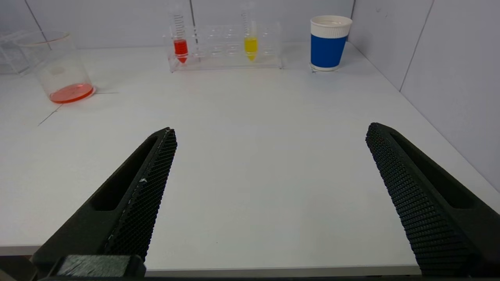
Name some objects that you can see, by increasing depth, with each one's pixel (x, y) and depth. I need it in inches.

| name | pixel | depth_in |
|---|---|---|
| clear plastic cup | [52, 56] | 15.6 |
| blue paper cup | [329, 34] | 18.3 |
| clear centrifuge tube | [177, 27] | 19.4 |
| clear centrifuge tube | [250, 40] | 20.4 |
| clear test tube rack | [216, 47] | 24.4 |

